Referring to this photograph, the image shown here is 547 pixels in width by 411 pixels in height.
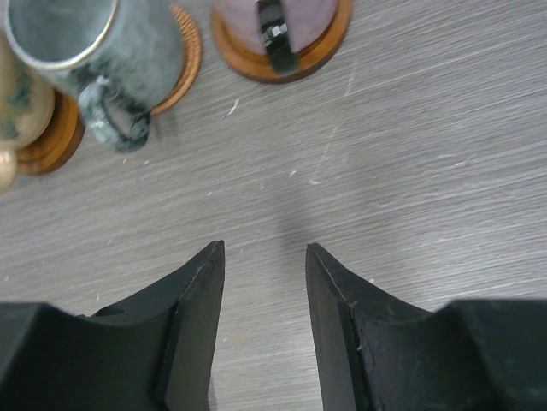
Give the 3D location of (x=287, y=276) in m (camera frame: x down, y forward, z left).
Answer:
(0.050, 0.250, -0.014)

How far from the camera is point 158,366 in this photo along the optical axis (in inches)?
2.46

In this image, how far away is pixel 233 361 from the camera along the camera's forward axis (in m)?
0.255

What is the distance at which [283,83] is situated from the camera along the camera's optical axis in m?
0.259

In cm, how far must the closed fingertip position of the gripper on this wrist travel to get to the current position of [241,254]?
11.3

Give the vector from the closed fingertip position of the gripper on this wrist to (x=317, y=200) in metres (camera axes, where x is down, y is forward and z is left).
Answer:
(-0.024, 0.099, -0.038)

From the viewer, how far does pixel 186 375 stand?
0.082 metres

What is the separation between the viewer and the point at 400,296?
0.230 meters

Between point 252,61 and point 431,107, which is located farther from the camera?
point 252,61

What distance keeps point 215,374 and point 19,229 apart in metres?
0.229

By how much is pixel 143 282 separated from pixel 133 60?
170 millimetres

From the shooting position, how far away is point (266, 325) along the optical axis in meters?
0.251

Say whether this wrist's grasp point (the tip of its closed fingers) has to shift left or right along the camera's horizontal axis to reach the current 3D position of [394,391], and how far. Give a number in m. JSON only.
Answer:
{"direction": "right", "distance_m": 0.022}

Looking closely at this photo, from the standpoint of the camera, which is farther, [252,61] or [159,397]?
[252,61]

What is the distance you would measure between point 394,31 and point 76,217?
302 mm

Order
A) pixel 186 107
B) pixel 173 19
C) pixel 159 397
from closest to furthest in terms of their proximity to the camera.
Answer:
pixel 159 397
pixel 173 19
pixel 186 107

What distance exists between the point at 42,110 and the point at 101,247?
12.1cm

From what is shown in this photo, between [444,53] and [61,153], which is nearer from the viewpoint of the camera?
[444,53]

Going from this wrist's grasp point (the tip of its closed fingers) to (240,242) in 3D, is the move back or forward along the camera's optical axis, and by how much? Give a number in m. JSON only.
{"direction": "forward", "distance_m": 0.111}

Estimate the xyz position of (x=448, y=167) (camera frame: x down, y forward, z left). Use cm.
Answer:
(-2.9, 22.8, -12.3)

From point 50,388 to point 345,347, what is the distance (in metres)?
0.053

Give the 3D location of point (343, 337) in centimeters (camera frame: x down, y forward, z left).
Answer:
(2.8, 7.2, -1.6)

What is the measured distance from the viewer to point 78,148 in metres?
0.302

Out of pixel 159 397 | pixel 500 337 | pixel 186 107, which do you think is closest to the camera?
pixel 500 337

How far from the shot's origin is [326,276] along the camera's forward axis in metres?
0.100

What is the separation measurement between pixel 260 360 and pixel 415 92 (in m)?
0.225

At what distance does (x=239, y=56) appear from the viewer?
25.6 centimetres
